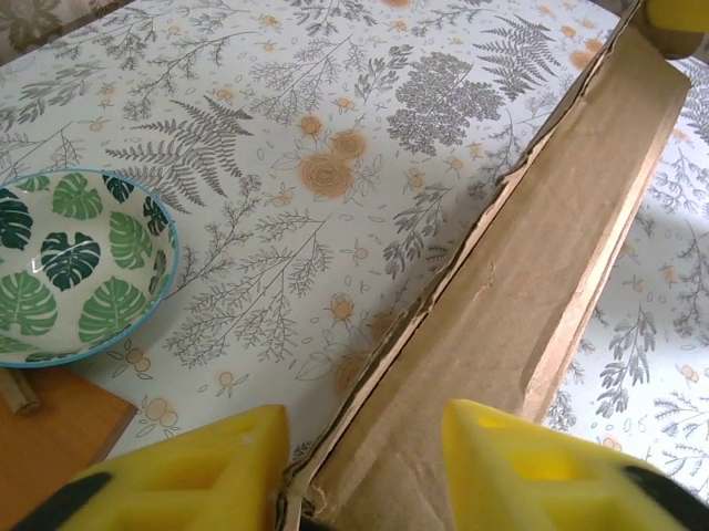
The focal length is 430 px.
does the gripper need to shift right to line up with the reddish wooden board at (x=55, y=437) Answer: No.
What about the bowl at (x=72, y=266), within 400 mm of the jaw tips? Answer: Yes.
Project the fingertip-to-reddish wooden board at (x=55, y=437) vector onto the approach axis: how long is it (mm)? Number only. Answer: 95
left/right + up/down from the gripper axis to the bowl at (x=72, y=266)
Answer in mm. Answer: left: 188, then down: 49
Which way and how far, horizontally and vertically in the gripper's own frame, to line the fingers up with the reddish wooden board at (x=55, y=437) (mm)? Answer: left: 163, then down: 110
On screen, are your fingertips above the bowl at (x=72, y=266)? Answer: No.
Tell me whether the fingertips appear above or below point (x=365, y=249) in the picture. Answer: Below.
